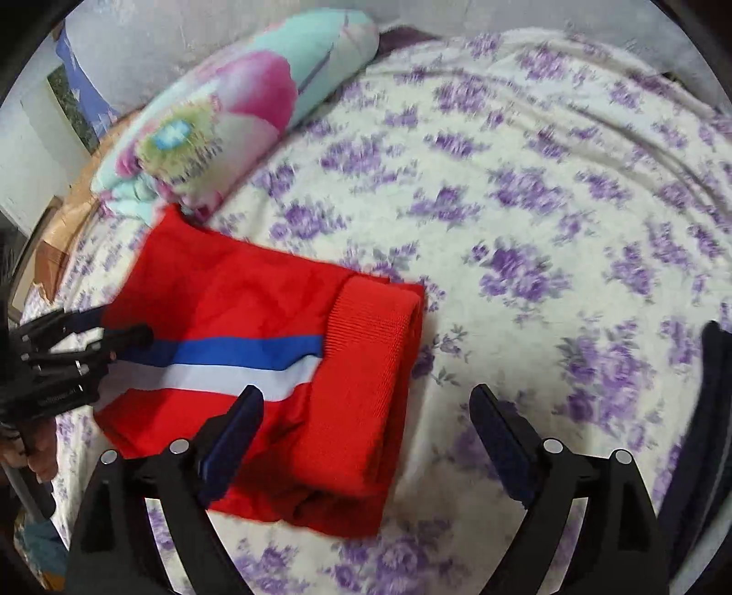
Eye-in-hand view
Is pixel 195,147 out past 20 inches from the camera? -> no
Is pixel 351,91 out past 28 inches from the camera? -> no
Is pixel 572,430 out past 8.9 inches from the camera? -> no
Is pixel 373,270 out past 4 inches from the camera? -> yes
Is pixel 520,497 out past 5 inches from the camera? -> no
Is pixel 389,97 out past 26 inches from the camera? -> no
